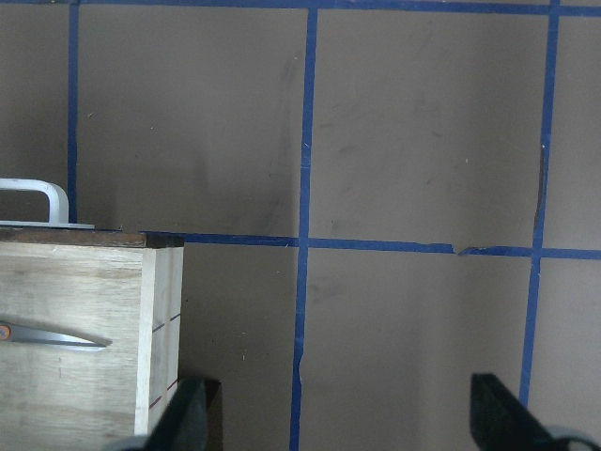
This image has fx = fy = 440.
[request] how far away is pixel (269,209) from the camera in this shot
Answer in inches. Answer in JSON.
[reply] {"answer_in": 17.6}
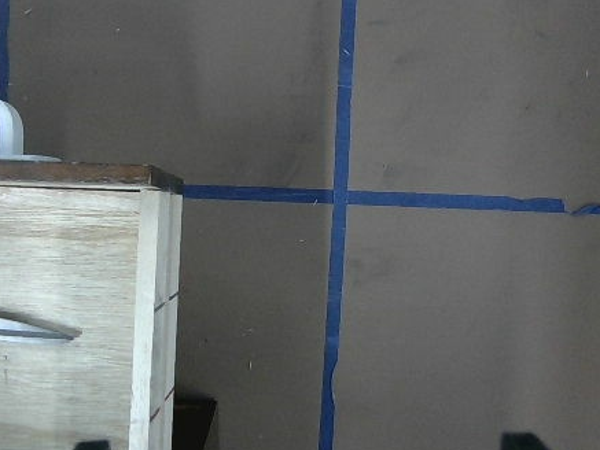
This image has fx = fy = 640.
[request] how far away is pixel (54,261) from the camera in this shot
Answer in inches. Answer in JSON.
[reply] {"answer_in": 13.2}
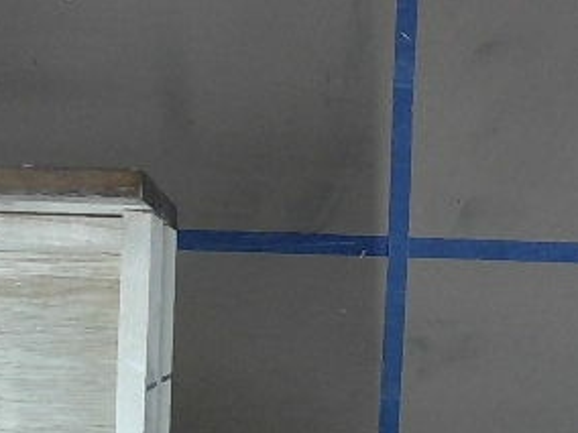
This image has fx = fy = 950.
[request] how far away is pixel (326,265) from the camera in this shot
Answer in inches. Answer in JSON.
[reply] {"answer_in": 18.0}
